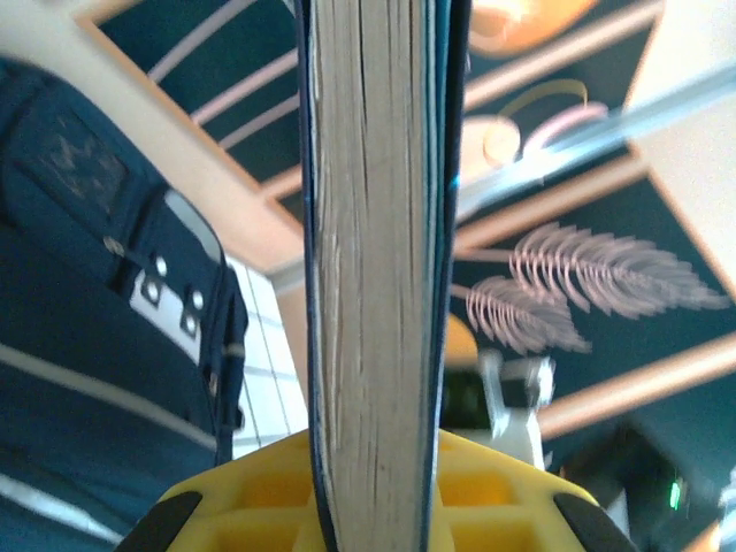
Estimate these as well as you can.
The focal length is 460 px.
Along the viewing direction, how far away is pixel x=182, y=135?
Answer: The camera is 53.6 centimetres from pixel x=182, y=135.
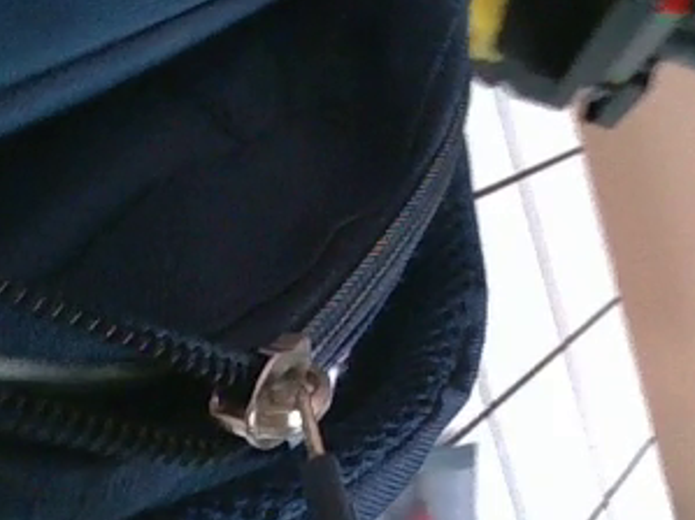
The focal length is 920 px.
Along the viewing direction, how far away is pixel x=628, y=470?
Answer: The camera is 57.3 centimetres from pixel x=628, y=470.
